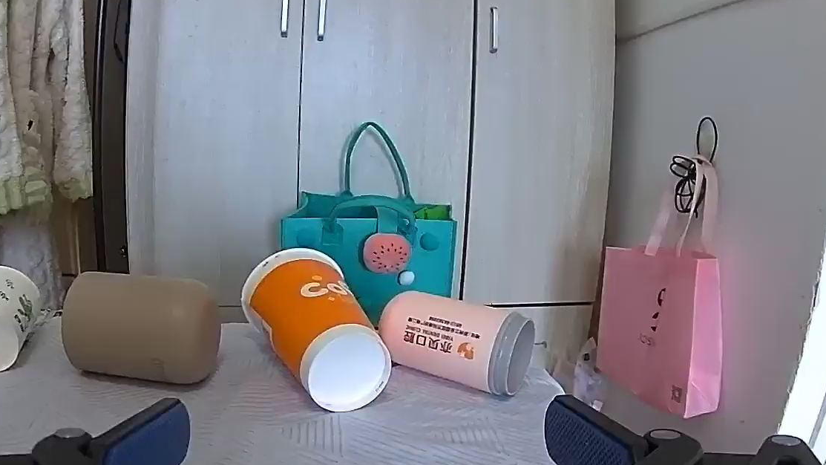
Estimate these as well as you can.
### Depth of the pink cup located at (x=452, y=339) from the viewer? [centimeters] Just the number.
39.4

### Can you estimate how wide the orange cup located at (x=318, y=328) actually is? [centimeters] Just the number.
6.8

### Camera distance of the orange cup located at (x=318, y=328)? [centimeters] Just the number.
36.1

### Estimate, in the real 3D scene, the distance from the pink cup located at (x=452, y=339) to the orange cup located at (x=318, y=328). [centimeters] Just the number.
9.9

